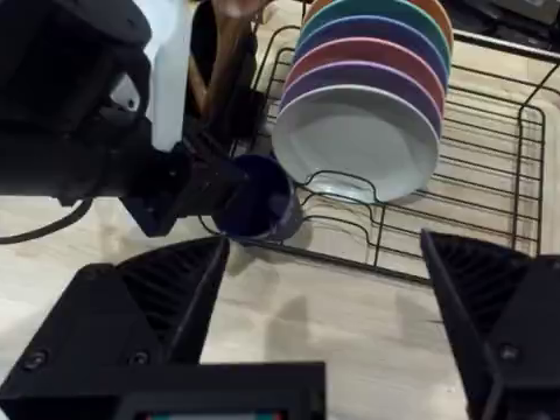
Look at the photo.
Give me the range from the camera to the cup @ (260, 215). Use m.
Relative to the camera, the cup @ (260, 215) sits at a depth of 0.402 m.
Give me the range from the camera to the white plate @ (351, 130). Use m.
Relative to the camera, the white plate @ (351, 130) sits at a depth of 0.448 m.
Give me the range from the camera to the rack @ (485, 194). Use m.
Relative to the camera, the rack @ (485, 194) sits at a depth of 0.547 m.
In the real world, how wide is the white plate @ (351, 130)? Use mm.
The real width of the white plate @ (351, 130) is roughly 170 mm.
